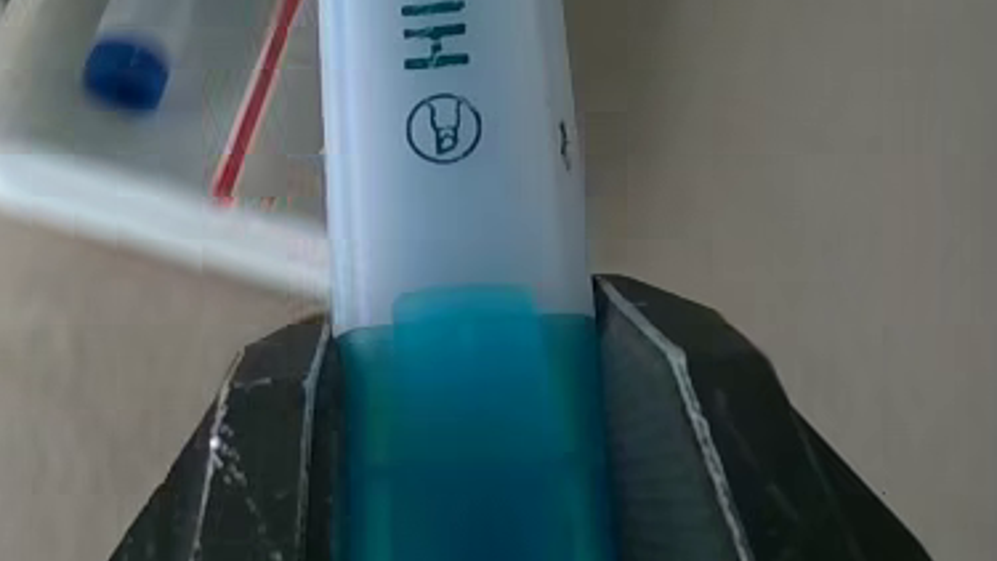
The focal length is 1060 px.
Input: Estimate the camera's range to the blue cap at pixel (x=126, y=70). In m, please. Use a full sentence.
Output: In this image, the depth of the blue cap at pixel (x=126, y=70) is roughly 0.176 m.
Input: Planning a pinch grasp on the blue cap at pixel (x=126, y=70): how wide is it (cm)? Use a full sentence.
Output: A grasp on the blue cap at pixel (x=126, y=70) requires a jaw opening of about 1.4 cm.
